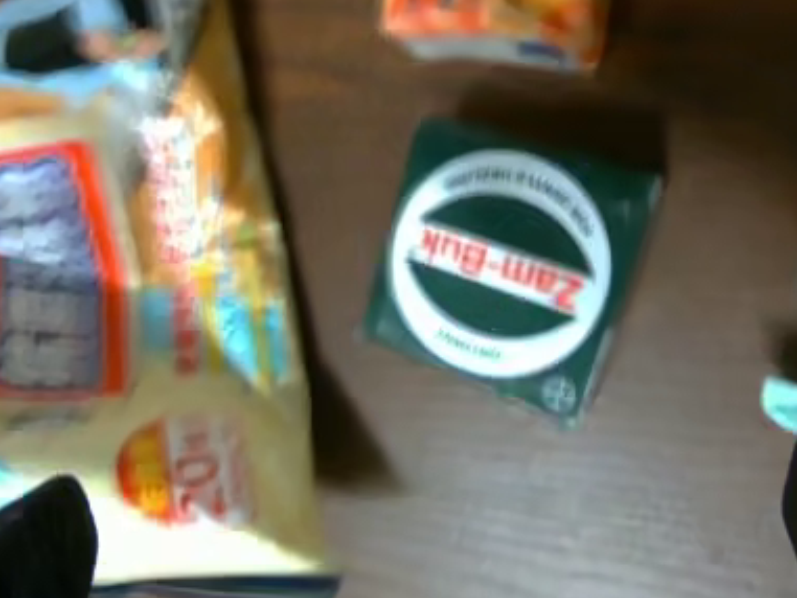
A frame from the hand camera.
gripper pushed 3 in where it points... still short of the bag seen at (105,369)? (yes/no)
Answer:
yes
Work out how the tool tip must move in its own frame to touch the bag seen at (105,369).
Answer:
left: 9.0 cm / down: 3.5 cm / forward: 9.2 cm
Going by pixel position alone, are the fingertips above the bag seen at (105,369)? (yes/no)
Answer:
no
